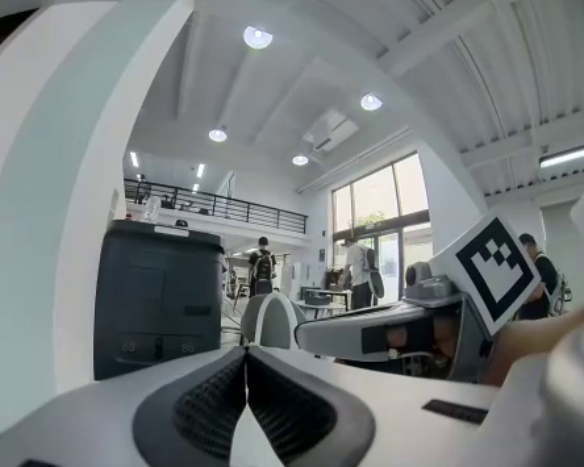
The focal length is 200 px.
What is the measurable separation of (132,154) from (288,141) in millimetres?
4832

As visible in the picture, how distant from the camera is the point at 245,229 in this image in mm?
6196

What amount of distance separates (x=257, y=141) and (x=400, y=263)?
5.249m

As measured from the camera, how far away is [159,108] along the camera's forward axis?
170.99 inches

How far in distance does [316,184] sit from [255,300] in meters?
6.435

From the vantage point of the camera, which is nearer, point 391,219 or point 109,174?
point 109,174

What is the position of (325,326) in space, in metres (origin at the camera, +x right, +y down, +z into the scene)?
(0.028, 0.072, 0.148)

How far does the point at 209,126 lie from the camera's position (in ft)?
17.115

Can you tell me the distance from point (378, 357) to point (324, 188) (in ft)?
23.813

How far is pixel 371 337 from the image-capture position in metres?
0.130

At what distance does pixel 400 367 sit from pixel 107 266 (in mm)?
836

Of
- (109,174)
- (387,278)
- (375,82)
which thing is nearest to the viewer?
(109,174)

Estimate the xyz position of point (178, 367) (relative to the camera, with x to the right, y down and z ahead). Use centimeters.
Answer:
(-4.5, 5.7, 6.3)

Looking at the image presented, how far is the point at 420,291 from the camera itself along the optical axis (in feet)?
0.513

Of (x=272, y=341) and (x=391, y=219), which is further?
(x=391, y=219)

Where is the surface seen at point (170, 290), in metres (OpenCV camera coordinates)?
(-0.449, 0.213, 0.632)

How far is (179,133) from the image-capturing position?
496.9 cm

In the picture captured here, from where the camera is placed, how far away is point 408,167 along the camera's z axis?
5.050 m

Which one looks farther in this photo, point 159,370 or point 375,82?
point 375,82

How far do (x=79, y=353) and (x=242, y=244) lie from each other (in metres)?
6.295

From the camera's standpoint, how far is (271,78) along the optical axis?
4.042 m

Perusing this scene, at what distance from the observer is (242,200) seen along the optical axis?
621.1 centimetres

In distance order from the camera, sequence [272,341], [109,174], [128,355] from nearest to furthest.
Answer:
[109,174], [128,355], [272,341]
